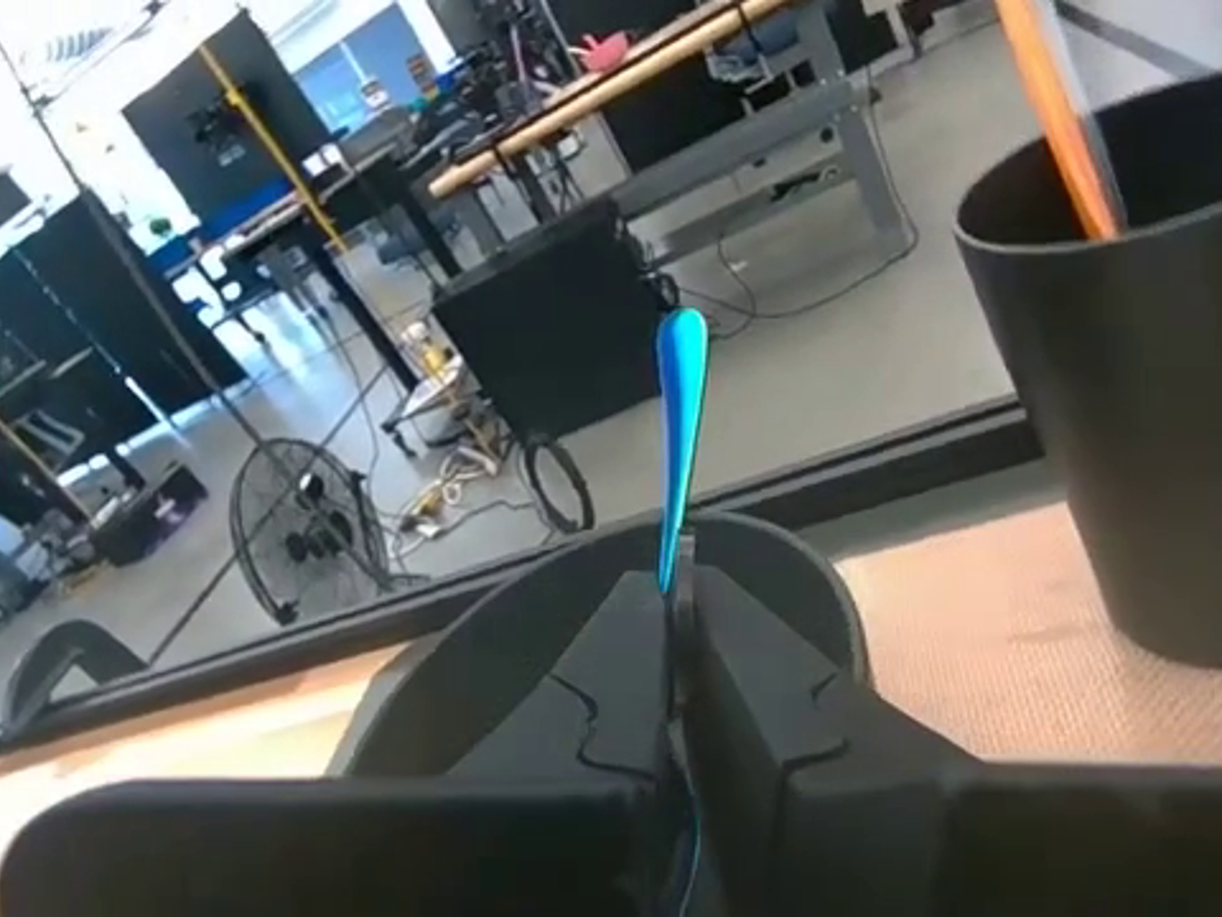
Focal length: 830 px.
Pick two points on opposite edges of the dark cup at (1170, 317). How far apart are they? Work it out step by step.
Actual span: about 14.5 cm
Endpoints: (1153, 652), (1182, 82)
Span in pixels = sqrt((1182 - 1153)^2 + (652 - 82)^2) = 571 px
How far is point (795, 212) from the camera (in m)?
3.118
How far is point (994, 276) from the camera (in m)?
0.177
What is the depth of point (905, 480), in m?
0.328
